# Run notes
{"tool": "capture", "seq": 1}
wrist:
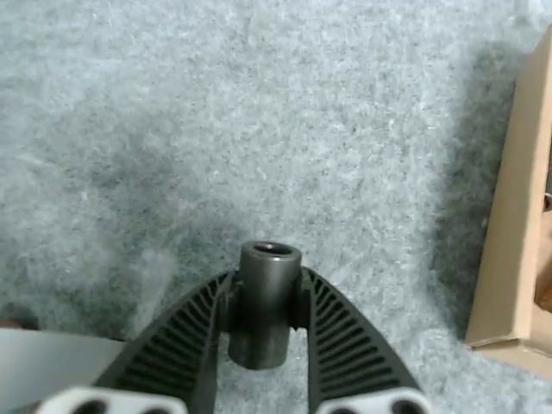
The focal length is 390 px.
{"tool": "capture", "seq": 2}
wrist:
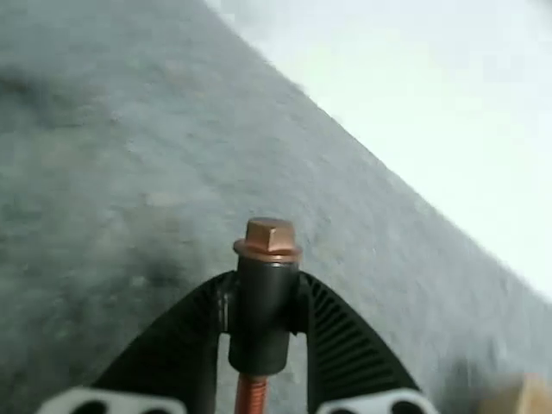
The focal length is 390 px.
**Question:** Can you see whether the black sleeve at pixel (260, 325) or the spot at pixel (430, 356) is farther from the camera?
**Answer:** spot at pixel (430, 356)

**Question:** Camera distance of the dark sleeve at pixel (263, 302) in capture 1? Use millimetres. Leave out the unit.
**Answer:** 116

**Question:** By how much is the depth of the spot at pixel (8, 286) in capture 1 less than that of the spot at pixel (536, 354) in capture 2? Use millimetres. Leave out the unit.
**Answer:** 156

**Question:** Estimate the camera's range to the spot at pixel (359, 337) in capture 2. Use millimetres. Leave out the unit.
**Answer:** 96

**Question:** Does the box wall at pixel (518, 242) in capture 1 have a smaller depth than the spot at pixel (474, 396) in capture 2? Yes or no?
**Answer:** yes

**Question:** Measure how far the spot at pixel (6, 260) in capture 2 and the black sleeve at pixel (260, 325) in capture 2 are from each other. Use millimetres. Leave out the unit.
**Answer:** 126

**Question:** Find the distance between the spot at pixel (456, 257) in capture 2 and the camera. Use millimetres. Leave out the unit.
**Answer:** 374

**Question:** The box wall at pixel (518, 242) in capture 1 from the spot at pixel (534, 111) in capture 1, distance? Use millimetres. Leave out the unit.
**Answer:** 64

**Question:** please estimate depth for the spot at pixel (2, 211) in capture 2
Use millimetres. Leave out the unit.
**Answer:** 182

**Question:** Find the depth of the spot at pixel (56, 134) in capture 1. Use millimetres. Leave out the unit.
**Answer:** 204

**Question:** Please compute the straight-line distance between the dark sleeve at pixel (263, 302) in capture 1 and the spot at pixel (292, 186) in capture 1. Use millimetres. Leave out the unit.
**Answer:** 84

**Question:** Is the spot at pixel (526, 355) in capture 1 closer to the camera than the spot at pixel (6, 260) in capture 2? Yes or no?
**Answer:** yes

